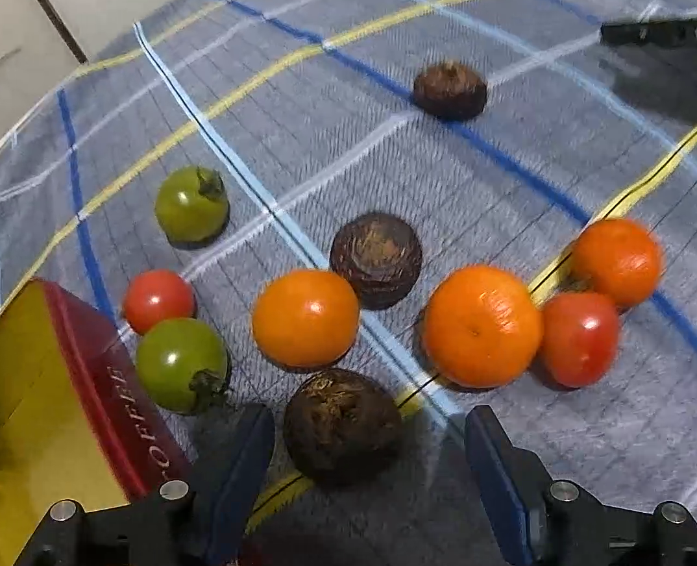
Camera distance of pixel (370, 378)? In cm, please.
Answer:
14.0 centimetres
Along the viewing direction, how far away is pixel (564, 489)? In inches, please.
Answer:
2.6 inches
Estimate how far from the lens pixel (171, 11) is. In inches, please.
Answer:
14.3 inches
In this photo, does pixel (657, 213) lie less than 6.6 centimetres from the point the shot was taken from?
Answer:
no
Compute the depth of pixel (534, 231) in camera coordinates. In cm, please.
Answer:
15.3 centimetres
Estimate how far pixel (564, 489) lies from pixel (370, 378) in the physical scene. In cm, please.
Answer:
8.3 centimetres
